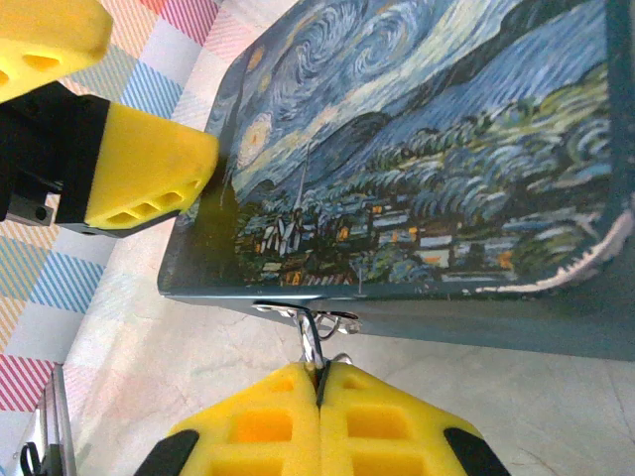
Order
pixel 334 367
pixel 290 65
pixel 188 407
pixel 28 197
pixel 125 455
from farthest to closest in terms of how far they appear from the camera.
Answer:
pixel 125 455 → pixel 188 407 → pixel 28 197 → pixel 290 65 → pixel 334 367

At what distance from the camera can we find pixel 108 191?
164mm

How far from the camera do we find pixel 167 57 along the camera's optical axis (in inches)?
27.06

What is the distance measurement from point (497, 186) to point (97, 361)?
0.520 metres

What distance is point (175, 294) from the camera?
0.496 feet

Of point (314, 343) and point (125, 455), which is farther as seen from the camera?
point (125, 455)

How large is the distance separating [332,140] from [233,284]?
0.171 ft

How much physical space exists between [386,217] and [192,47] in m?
0.757

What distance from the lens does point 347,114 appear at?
4.14 inches

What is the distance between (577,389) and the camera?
10.8cm

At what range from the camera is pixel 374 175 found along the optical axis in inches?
3.48

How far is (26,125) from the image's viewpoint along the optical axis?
0.159m

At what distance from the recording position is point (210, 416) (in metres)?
0.068

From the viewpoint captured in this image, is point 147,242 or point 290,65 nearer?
point 290,65

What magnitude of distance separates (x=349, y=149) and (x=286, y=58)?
72 millimetres

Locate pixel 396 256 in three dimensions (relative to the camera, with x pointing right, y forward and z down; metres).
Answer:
(0.016, 0.076, 0.003)

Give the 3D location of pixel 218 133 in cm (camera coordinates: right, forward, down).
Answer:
(-4.3, 17.9, -4.9)

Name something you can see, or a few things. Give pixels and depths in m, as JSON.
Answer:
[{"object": "clasp", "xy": [299, 309], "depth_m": 0.105}]
